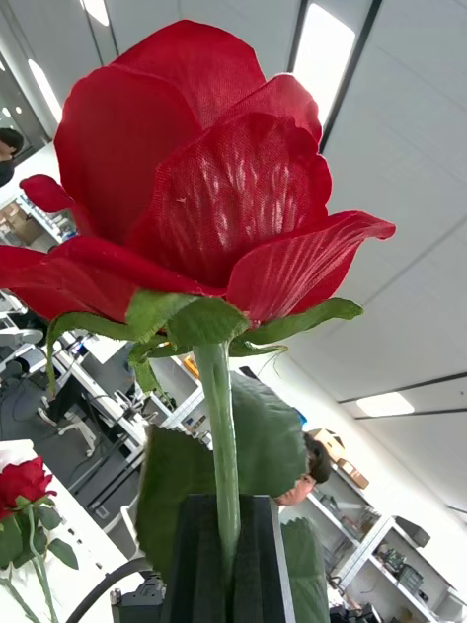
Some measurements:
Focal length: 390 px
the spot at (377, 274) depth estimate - 321.7cm
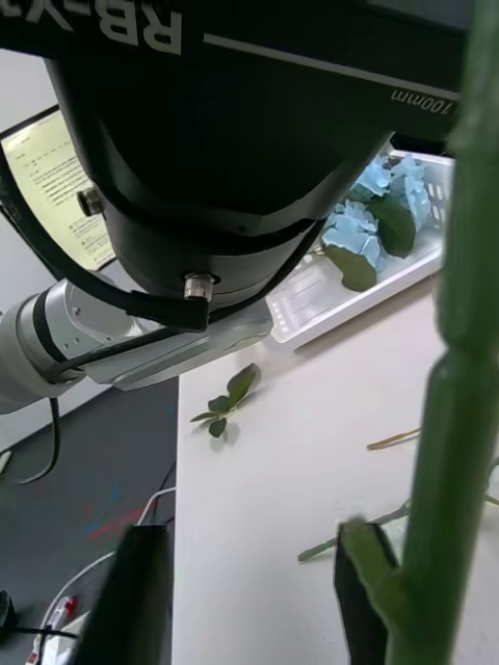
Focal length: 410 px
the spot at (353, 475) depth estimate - 40.8cm
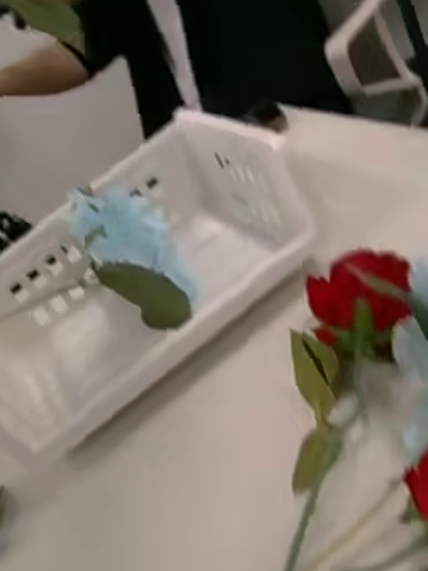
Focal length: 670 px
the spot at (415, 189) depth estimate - 66.4cm
